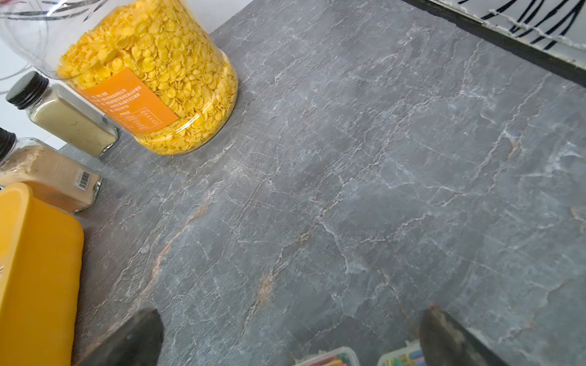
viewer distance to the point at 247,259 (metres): 0.215
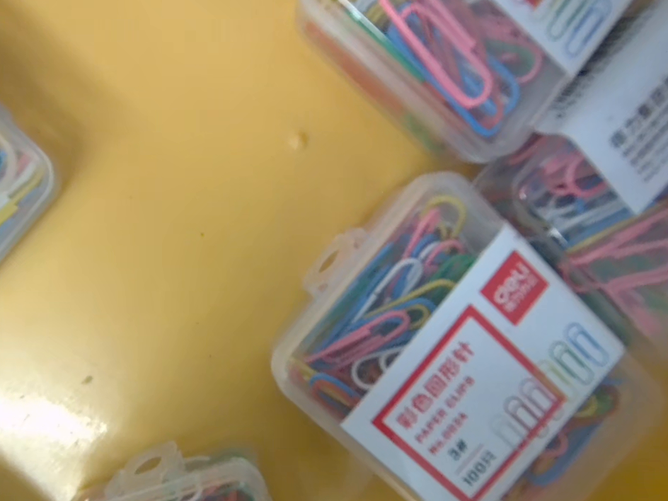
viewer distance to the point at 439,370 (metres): 0.096
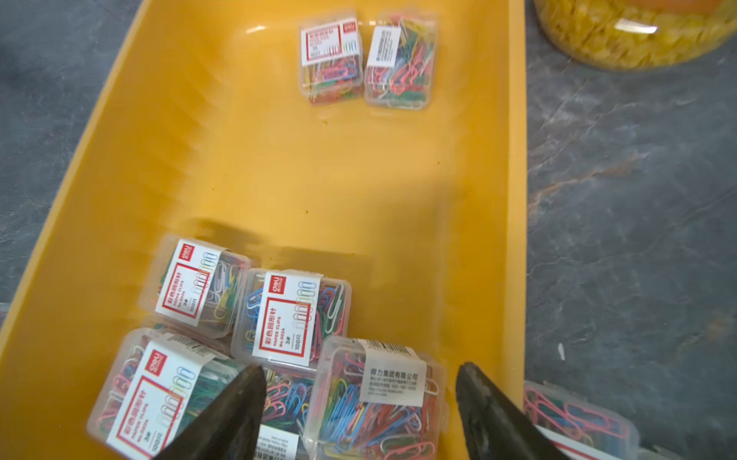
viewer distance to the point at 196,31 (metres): 0.210
